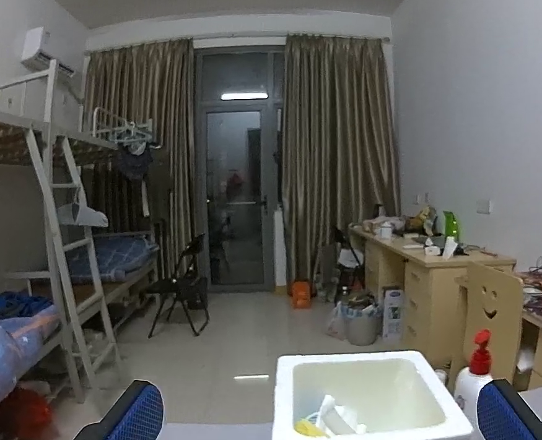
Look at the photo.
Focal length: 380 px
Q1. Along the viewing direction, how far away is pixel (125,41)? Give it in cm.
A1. Around 374.0 centimeters.

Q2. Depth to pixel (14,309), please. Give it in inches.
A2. I'd say 59.4 inches.

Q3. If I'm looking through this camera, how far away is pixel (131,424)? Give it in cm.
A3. Close to 8.8 centimeters.

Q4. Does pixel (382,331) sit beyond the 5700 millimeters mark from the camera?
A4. no

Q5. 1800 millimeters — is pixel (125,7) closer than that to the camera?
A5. no

